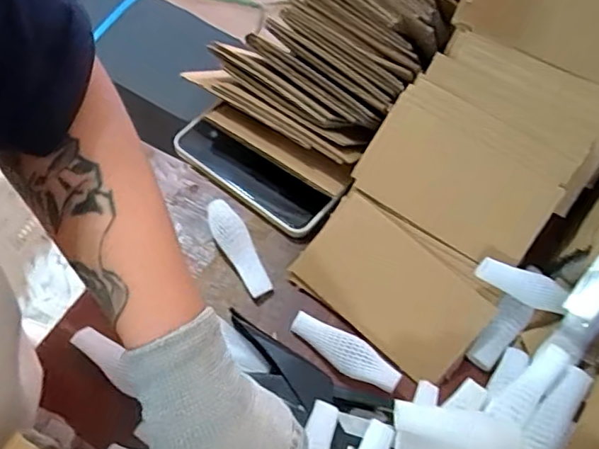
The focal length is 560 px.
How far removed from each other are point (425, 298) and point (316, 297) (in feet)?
0.27

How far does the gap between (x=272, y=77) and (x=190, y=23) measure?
0.68 m

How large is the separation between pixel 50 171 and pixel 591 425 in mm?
365

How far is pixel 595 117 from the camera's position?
0.44m

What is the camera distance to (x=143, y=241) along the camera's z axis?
0.965 ft

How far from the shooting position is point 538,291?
0.42m

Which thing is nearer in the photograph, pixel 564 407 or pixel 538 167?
pixel 564 407

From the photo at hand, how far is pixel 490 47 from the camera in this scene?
47.2 centimetres

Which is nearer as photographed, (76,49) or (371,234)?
(76,49)

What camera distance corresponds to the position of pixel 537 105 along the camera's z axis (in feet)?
1.47

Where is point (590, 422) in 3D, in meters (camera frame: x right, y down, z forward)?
(0.192, 0.131, 0.372)

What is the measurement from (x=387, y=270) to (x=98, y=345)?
0.23 meters

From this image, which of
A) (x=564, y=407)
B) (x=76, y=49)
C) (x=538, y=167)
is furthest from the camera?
(x=538, y=167)

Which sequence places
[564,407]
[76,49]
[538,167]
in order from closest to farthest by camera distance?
1. [76,49]
2. [564,407]
3. [538,167]

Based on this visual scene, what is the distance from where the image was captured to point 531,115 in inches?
17.47

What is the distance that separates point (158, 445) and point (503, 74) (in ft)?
1.24

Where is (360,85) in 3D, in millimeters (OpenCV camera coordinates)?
(52, -118, 479)

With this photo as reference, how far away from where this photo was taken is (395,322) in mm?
427

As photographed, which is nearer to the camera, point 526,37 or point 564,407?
point 564,407

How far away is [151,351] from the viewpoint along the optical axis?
0.27 meters

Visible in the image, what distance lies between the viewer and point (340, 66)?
0.49 m

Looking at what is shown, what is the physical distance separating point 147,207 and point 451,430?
0.734 feet

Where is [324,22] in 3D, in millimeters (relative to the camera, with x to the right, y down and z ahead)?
(23, -185, 515)
